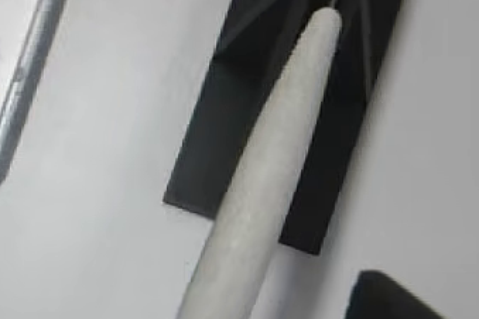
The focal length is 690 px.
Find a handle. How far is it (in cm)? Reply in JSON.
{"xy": [221, 298], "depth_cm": 19.1}
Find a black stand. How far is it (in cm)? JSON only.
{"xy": [246, 67], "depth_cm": 34.2}
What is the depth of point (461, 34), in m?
0.340
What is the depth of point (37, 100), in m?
0.352
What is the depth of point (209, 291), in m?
0.191
